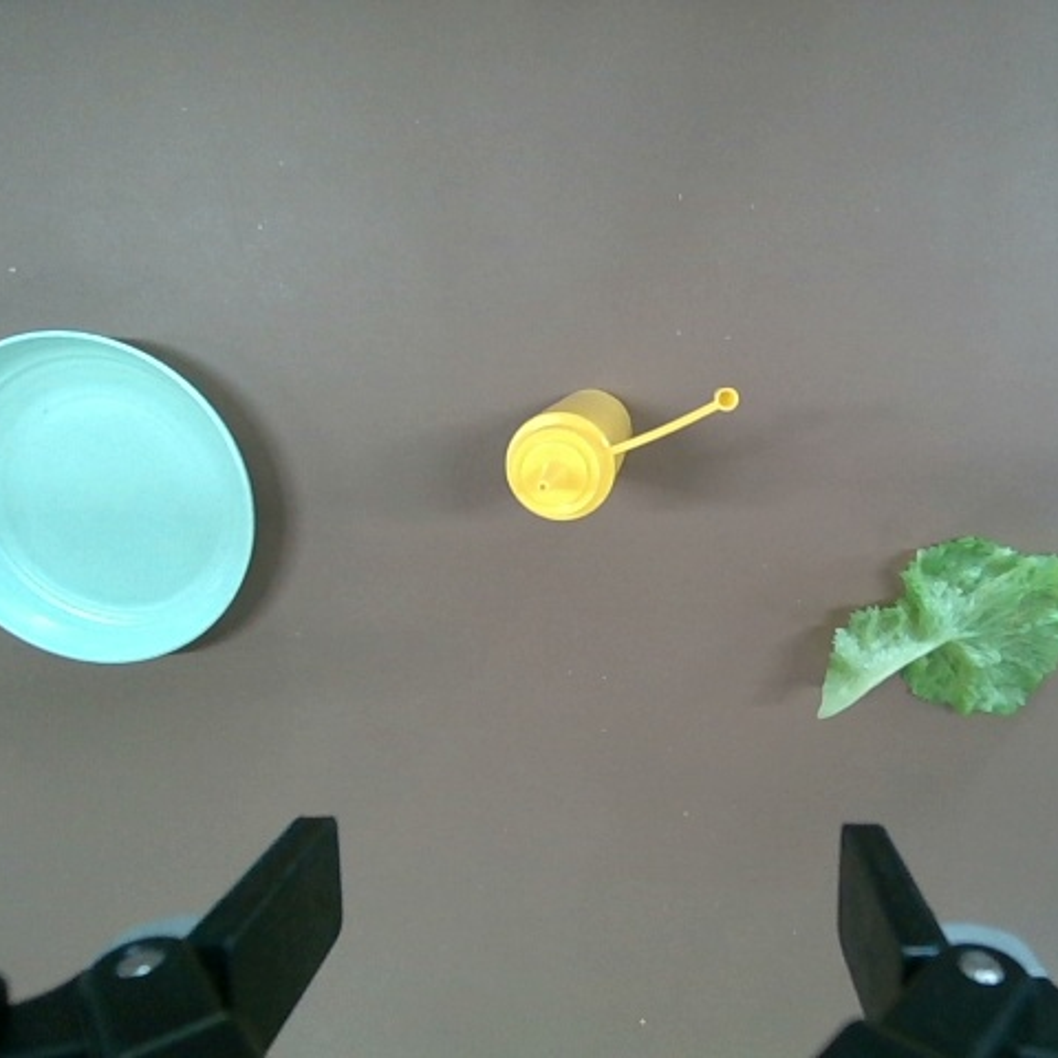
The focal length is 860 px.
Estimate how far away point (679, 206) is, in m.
0.471
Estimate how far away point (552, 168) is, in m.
0.468
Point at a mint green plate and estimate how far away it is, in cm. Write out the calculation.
Position in the image: (98, 486)
Edges: (99, 336), (99, 660)
Span in the image = 660 − 336 = 324 px
True span ≈ 19.6 cm
Distance = focal length × true span / span in the image = 860 × 19.6 / 324 = 52.0 cm
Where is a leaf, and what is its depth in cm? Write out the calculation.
Position in the image: (979, 627)
Edges: (944, 543), (948, 704)
Span in the image = √((948 − 944)² + (704 − 543)²) = 161 px
True span ≈ 10.2 cm
Distance = focal length × true span / span in the image = 860 × 10.2 / 161 = 54.5 cm
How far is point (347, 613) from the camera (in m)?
0.533
